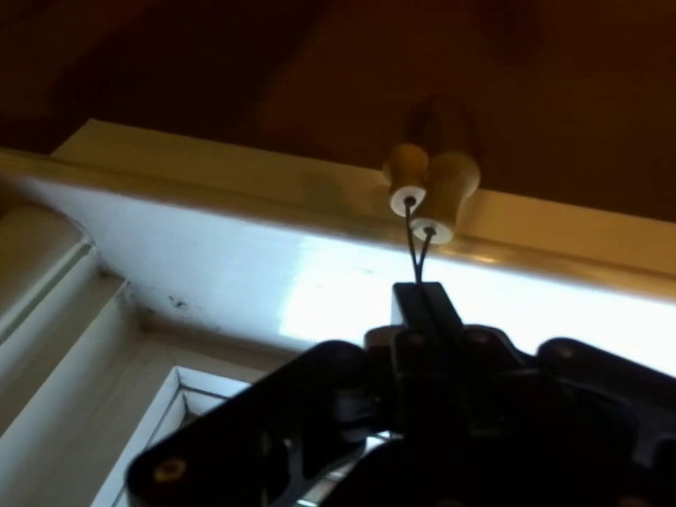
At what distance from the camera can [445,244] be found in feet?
0.689

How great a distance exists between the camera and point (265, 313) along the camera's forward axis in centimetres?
25.8

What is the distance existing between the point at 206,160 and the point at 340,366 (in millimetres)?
192

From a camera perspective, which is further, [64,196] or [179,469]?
[64,196]

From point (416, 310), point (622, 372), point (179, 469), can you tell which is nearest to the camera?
point (179, 469)

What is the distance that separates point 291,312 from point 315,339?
0.022 metres

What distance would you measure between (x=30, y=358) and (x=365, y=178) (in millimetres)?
177

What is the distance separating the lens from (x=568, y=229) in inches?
9.91

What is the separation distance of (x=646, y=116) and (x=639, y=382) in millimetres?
340

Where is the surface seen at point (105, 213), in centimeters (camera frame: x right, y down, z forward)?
(-10.6, -1.8, 23.4)

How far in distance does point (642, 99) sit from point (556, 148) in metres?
0.108

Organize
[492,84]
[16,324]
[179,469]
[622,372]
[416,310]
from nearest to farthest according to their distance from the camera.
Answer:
[179,469] → [622,372] → [416,310] → [16,324] → [492,84]

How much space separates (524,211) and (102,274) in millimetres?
216

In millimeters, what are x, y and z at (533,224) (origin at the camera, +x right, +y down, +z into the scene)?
(95, -14, 253)

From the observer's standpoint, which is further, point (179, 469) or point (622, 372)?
point (622, 372)

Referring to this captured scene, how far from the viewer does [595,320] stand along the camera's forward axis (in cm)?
21.4

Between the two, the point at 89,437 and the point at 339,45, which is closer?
the point at 89,437

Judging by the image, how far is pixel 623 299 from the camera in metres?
0.203

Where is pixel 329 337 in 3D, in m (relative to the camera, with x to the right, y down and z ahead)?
(-0.004, 0.043, 0.261)

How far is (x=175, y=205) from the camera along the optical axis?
223 millimetres

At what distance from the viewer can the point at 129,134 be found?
0.965ft

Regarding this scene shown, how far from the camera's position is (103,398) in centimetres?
25.6

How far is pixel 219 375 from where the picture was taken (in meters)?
0.274
